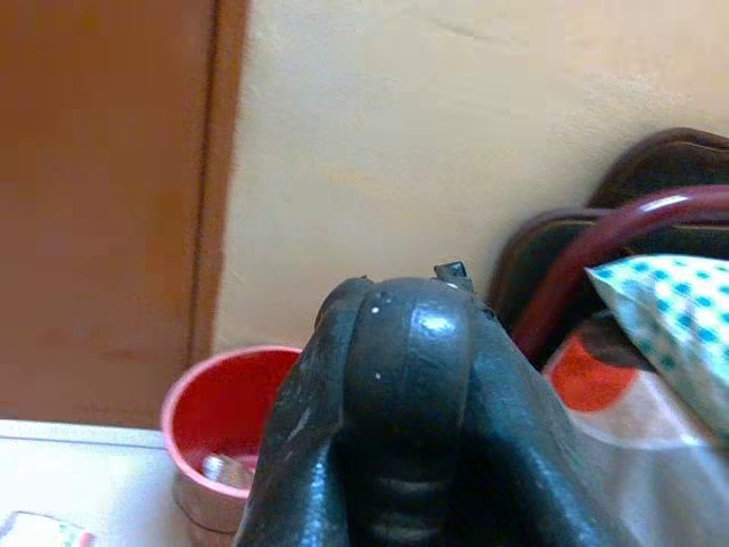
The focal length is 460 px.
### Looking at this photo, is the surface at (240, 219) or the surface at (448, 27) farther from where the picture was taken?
the surface at (240, 219)

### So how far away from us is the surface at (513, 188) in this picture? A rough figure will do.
roughly 674 millimeters

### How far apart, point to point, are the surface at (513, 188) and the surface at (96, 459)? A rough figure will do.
roughly 860 millimeters

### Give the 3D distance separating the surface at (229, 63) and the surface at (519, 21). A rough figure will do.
roughly 351 millimeters

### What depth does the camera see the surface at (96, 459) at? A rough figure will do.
roughly 837 millimeters

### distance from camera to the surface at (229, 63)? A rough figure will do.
roughly 549 millimeters

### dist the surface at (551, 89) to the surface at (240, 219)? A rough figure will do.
roughly 459 millimeters

